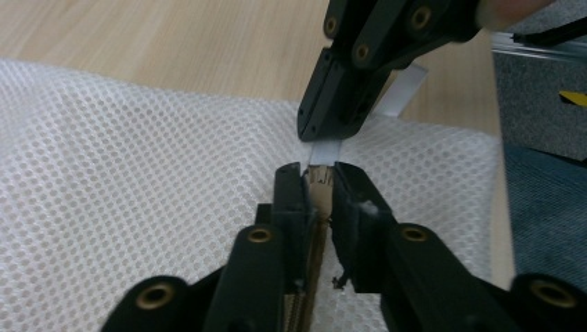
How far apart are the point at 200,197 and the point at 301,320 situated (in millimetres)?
65

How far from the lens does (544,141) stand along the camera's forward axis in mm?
870

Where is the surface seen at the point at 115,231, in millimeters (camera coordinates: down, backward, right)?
(28, -126, -75)

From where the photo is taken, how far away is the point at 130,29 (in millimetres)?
178

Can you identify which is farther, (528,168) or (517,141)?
(517,141)

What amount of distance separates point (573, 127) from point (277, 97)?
1.121 m

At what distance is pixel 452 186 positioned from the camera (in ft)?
0.395

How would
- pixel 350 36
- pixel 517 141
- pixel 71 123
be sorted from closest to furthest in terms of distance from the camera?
pixel 350 36
pixel 71 123
pixel 517 141

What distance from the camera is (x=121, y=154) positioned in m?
0.141

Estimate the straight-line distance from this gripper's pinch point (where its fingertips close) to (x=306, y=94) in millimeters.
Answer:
38

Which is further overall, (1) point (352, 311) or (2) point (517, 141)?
(2) point (517, 141)

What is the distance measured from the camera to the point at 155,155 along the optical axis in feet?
0.460

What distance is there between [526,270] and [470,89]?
0.108 meters

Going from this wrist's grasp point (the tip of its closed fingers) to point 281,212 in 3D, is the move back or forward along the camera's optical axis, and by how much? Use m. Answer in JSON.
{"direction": "back", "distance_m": 0.044}

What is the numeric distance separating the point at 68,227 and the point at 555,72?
1322mm

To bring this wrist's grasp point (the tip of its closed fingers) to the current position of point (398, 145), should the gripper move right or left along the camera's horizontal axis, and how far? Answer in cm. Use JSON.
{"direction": "right", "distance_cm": 3.5}

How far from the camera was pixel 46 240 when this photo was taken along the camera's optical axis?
0.125 m

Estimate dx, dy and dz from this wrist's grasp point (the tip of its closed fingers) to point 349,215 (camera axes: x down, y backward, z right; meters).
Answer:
(0.005, 0.038, 0.004)

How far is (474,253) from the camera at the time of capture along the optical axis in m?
0.111

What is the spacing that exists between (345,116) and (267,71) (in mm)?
66

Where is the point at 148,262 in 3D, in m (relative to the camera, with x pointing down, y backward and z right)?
(0.039, -0.121, -0.059)

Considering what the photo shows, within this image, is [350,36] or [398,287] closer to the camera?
[398,287]

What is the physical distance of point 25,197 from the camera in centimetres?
13.1

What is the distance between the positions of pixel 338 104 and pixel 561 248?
15.3 cm

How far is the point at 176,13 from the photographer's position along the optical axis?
0.185m

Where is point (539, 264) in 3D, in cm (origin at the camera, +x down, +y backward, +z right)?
(5.5, -16.6, 13.7)

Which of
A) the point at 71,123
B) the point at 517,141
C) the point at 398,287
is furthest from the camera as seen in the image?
the point at 517,141
